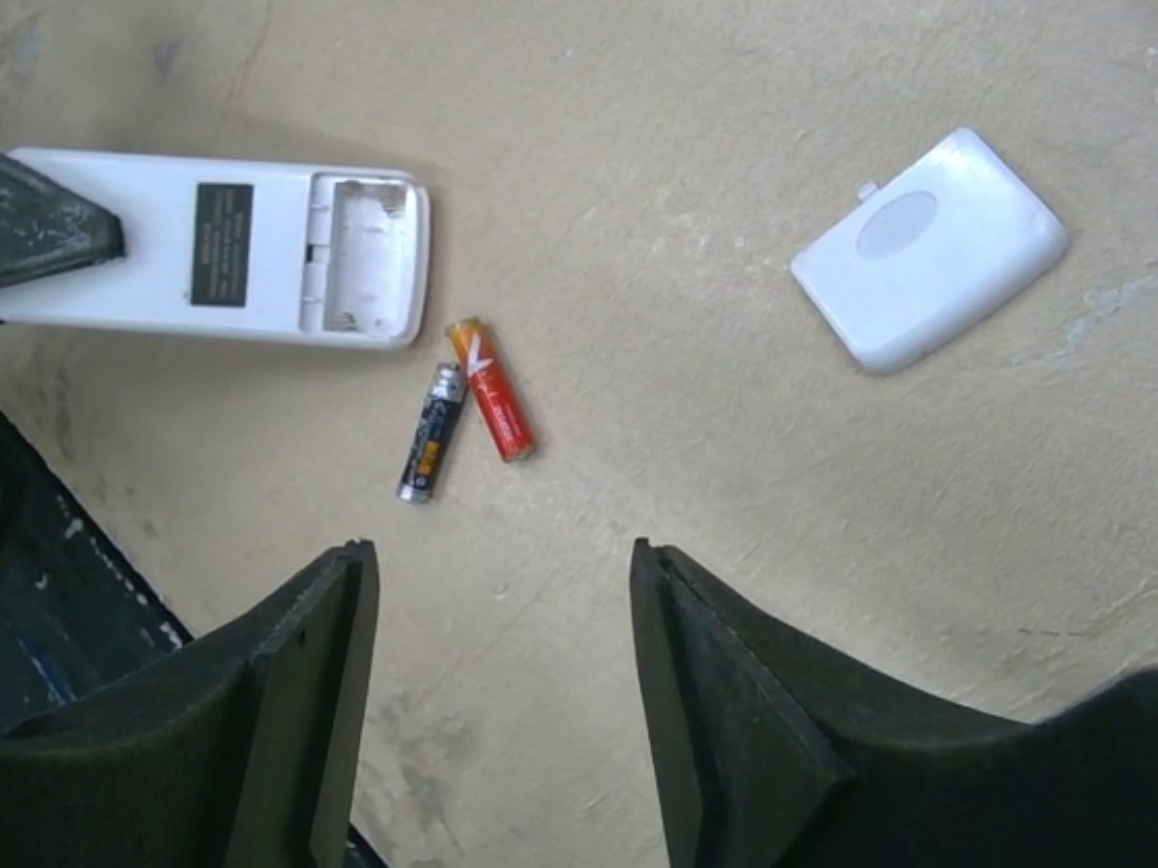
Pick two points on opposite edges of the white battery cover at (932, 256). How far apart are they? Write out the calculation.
Real size ≈ 3.7 cm
Edge pixels: (881, 188), (980, 320)
Size in the image = √((980 - 881)² + (320 - 188)²) = 165 px
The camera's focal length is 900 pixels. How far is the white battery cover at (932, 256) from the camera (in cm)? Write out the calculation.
Distance from the camera = focal length × real size / size in the image = 900 × 3.7 / 165 = 20.2 cm
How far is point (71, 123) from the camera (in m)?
0.392
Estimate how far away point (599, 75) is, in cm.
24.9
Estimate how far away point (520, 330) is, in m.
0.259
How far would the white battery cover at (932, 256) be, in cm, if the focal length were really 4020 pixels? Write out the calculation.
Distance from the camera = focal length × real size / size in the image = 4020 × 3.7 / 165 = 90.1 cm
